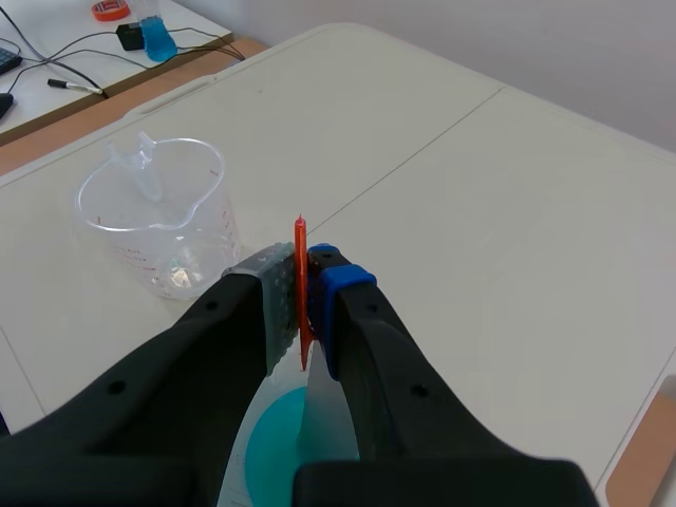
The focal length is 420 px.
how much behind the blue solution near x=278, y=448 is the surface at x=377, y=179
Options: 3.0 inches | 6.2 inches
6.2 inches
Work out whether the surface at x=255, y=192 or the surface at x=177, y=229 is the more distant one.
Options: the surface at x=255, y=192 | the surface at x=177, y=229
the surface at x=255, y=192
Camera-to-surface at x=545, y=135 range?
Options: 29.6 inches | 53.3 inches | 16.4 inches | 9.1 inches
16.4 inches
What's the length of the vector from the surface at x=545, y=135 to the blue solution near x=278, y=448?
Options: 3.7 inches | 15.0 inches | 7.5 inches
15.0 inches
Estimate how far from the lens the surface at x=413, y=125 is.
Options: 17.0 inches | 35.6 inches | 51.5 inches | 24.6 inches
17.0 inches
